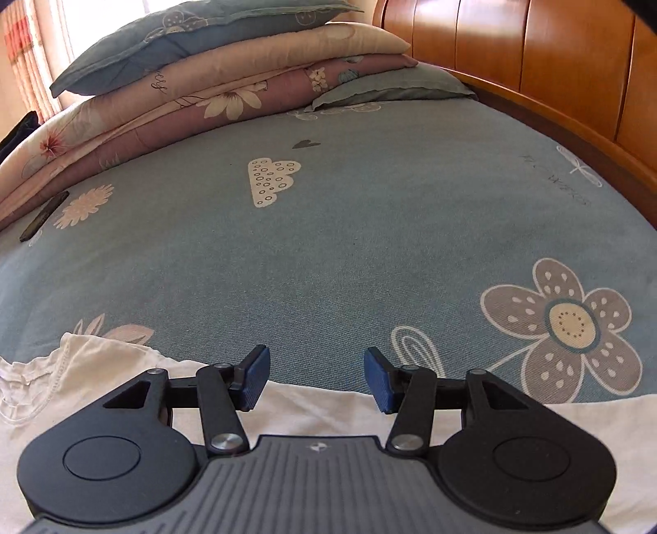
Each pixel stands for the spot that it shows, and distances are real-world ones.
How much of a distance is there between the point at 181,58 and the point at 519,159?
0.700 m

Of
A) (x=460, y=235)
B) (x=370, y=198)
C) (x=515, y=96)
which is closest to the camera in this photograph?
(x=460, y=235)

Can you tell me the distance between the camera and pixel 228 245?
29.1 cm

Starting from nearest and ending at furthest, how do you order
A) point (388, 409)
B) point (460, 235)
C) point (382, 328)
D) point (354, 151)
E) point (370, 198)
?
point (388, 409), point (382, 328), point (460, 235), point (370, 198), point (354, 151)

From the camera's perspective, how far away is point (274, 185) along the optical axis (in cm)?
35.9

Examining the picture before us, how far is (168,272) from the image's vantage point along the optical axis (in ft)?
0.902

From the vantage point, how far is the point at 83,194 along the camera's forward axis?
0.497 metres

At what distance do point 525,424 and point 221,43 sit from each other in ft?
2.519

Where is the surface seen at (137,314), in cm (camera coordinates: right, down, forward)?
(-16.5, 2.9, 24.3)

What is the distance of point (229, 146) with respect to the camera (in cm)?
49.8

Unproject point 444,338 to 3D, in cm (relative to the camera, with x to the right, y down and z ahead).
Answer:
(8.7, 3.9, 19.8)

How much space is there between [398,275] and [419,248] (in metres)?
0.039

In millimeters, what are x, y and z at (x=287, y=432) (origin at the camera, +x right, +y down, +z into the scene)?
(-18, 87, 162)

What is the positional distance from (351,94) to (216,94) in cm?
30.5

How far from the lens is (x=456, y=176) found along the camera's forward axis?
1.093 ft

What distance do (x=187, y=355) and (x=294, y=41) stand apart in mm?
668

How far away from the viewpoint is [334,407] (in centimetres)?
17.0

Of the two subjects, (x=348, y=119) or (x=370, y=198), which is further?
(x=348, y=119)

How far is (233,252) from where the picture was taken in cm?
28.2

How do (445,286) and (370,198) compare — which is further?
(370,198)

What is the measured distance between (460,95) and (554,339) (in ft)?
2.240

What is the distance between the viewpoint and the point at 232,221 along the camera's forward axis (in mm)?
318
